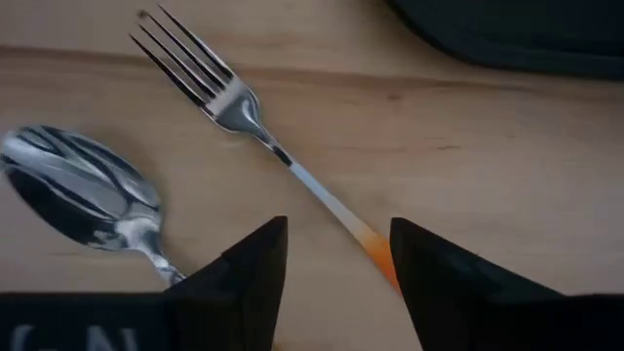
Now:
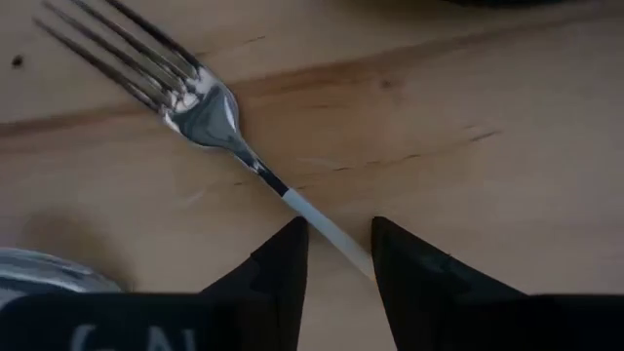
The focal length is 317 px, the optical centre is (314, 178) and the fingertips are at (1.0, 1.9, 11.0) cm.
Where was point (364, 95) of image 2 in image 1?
[374, 100]
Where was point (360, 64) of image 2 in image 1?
[373, 79]
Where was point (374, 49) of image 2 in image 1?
[387, 73]
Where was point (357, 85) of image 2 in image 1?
[369, 92]
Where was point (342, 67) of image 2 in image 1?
[359, 78]
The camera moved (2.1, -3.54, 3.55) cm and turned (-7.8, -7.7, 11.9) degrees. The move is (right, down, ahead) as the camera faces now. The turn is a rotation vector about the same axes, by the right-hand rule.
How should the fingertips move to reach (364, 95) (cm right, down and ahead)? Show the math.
Match in image 1: (374, 100)
Lens distortion: small
With the camera's turn undone = (374, 100) rotated by (7.8, 7.7, -11.9) degrees = (400, 33)
Parallax in y = 33 - 95 = -62 px
Pixels from centre = 33 - 178 = -145 px
Depth = (focal length × move down - pixels from centre × move ahead) / parallax = (317 × (-3.54) - (-145) × 3.55) / (-62) = (-1122.18 - (-514.75)) / (-62) = -607.43 / (-62) = 9.8 cm
Right of the camera = (x - centre x) × depth / focal length = (364 - 314) × 9.8 / 317 = 1.5 cm
Down from the camera = (y - centre y) × depth / focal length = (95 - 178) × 9.8 / 317 = -2.6 cm
From the fingertips = (right, down, depth) - fingertips = (1.5, -2.6, 9.8) - (1.0, 1.9, 11.0) = (0.5, -4.5, -1.2) cm
Is that point where the fingertips would close? no
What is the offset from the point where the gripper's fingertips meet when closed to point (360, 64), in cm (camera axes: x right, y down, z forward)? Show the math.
Match in image 1: (373, 79)
Lens distortion: small
With the camera's turn undone = (373, 79) rotated by (7.8, 7.7, -11.9) degrees = (394, 9)
Parallax in y = 9 - 64 = -55 px
Pixels from centre = 9 - 178 = -169 px
Depth = (focal length × move down - pixels from centre × move ahead) / parallax = (317 × (-3.54) - (-169) × 3.55) / (-55) = (-1122.18 - (-599.95)) / (-55) = -522.23 / (-55) = 9.5 cm
Right of the camera = (x - centre x) × depth / focal length = (360 - 314) × 9.5 / 317 = 1.4 cm
Down from the camera = (y - centre y) × depth / focal length = (64 - 178) × 9.5 / 317 = -3.4 cm
From the fingertips = (right, down, depth) - fingertips = (1.4, -3.4, 9.5) - (1.0, 1.9, 11.0) = (0.4, -5.3, -1.5) cm
Is that point where the fingertips would close? no
